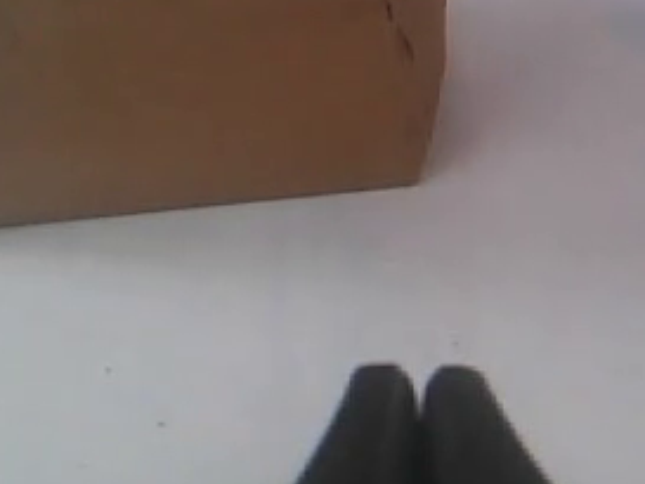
The distance from the camera to pixel (563, 36) comes out to 459 millimeters.
From the viewpoint of this photo, pixel (57, 17) is 354 millimeters away.
The real-world distance between pixel (417, 131) and pixel (126, 267) is approximately 109 millimeters.
Along the camera's viewing axis, pixel (253, 109) is 373 millimeters out.
The range from the camera to pixel (131, 308) is 385 millimeters.
